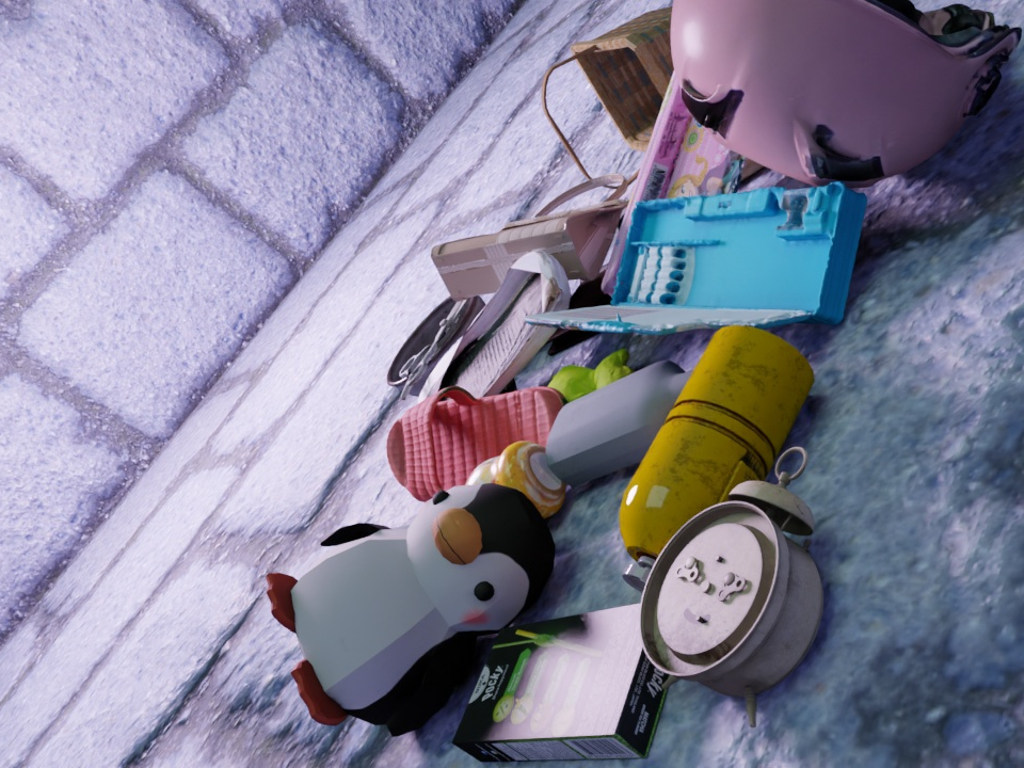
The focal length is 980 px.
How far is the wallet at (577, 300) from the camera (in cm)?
98.1
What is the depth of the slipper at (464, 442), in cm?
85.4
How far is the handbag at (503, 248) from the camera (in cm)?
98.8
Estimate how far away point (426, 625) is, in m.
0.623
